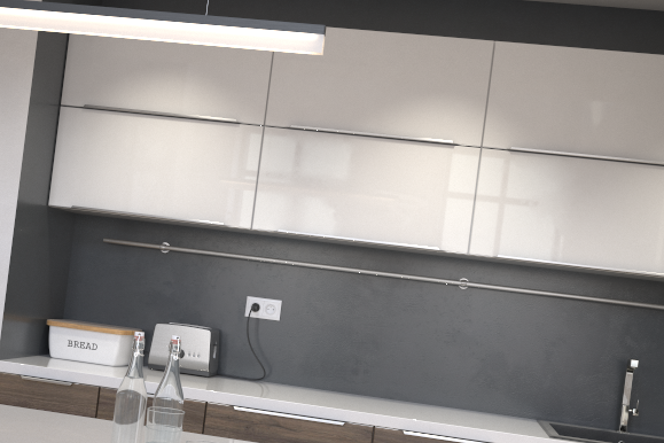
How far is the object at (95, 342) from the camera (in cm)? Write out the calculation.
Edges: (48, 337), (132, 348)
Physical span ≈ 34.6 cm
Span in pixels = √((132 - 48)² + (348 - 337)²) = 85 px
Focal length ≈ 1020 px
Distance = focal length · physical span / span in pixels = 1020 · 34.6 / 85 = 415.2 cm
